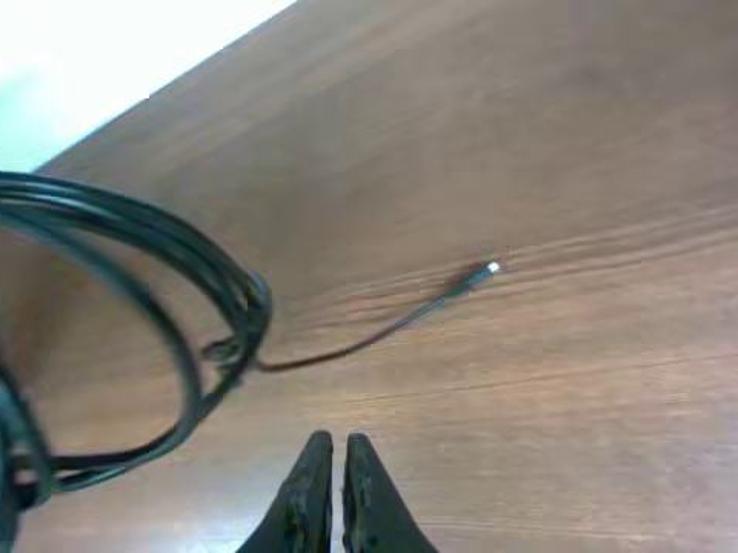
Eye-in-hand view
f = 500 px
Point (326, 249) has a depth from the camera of 50.5 centimeters.
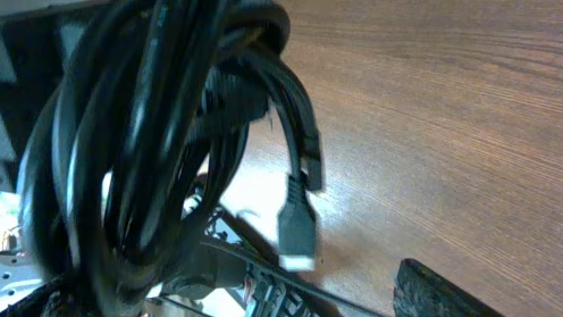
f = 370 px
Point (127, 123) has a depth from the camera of 8.1 centimeters.
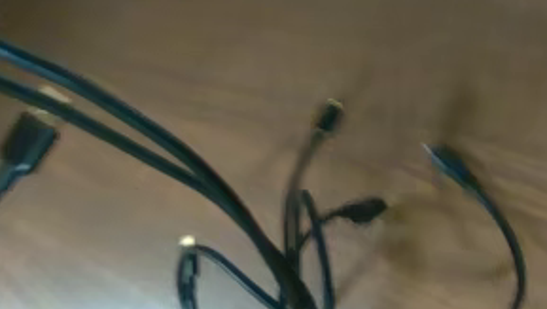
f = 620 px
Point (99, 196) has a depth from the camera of 63.9 centimeters.
